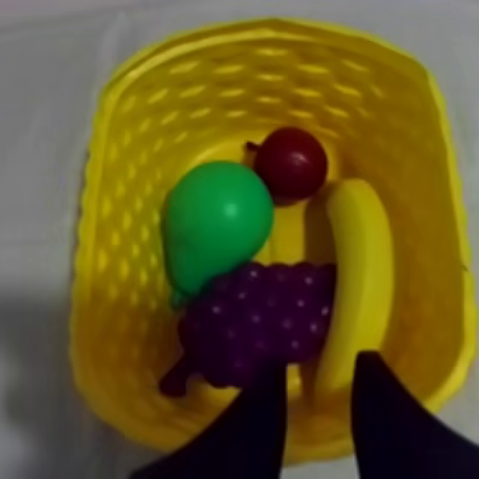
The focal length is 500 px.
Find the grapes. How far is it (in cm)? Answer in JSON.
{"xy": [263, 319], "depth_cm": 26.3}
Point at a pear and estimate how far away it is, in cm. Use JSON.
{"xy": [214, 227], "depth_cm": 29.1}
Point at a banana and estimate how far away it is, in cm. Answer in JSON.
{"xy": [357, 287], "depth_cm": 27.7}
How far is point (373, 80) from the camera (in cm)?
30.3
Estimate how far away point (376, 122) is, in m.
0.319
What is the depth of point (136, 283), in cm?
27.5
